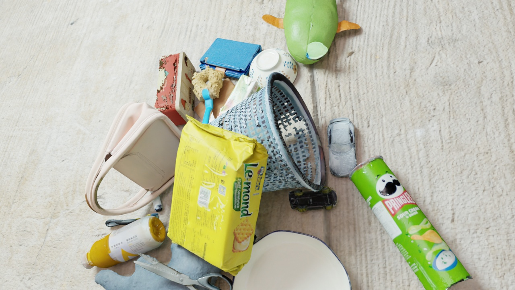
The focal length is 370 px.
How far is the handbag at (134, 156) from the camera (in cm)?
76.2
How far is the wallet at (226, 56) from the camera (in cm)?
91.6
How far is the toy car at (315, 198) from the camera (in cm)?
69.9
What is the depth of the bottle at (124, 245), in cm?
77.1
